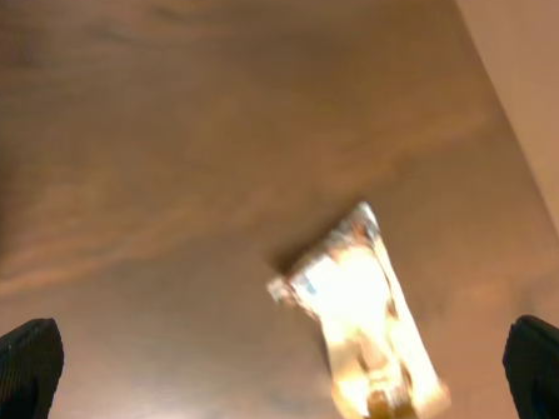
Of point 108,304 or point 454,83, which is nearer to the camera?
point 108,304

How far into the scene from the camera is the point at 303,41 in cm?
50.7

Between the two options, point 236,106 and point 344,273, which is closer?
point 344,273

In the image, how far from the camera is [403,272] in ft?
1.551

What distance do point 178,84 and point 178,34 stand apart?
0.065m

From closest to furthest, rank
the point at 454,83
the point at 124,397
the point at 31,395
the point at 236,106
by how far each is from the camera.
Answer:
the point at 31,395
the point at 124,397
the point at 236,106
the point at 454,83

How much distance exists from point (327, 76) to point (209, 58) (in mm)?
146

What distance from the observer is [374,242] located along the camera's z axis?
1.503ft

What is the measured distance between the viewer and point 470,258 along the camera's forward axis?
48.4 cm

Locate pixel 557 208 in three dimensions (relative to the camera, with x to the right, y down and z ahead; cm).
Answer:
(34.7, -0.2, 49.6)

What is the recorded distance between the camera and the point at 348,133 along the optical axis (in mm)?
493

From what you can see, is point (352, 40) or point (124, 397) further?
point (352, 40)

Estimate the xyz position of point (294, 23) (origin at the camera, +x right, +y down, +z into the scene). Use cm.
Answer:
(1.9, -23.6, 51.0)

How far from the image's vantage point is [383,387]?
39.5 cm

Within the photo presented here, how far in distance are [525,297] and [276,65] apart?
41.4 cm

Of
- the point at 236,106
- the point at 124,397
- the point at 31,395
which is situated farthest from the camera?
the point at 236,106

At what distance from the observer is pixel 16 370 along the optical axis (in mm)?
81

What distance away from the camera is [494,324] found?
47.4 centimetres

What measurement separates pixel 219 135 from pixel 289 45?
0.147 metres

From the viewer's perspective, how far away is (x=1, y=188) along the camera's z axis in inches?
17.39

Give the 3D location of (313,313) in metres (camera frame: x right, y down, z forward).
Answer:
(0.038, 0.115, 0.453)

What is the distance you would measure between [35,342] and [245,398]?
38.7 centimetres

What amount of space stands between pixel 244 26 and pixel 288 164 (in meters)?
0.184
